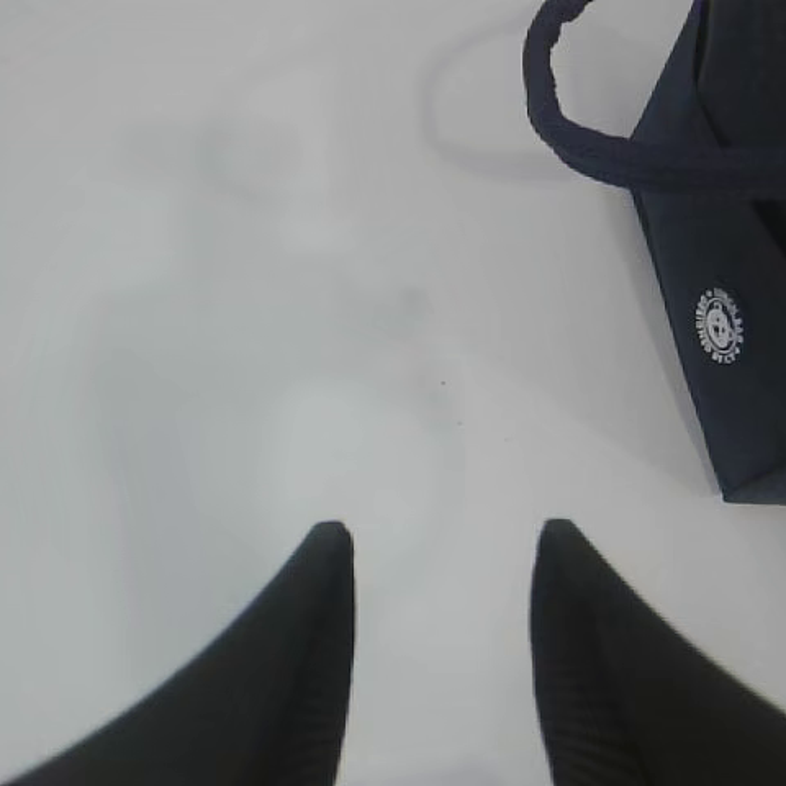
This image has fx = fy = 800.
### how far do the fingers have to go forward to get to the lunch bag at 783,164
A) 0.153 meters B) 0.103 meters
A

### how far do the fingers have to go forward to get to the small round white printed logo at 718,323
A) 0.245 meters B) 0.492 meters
A

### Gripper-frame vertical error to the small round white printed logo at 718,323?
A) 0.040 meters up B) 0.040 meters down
B

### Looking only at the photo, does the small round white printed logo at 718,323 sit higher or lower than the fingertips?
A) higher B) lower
A

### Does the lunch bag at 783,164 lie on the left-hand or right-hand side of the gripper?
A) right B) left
A

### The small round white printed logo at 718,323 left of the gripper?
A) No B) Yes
A

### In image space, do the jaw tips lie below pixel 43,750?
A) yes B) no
B

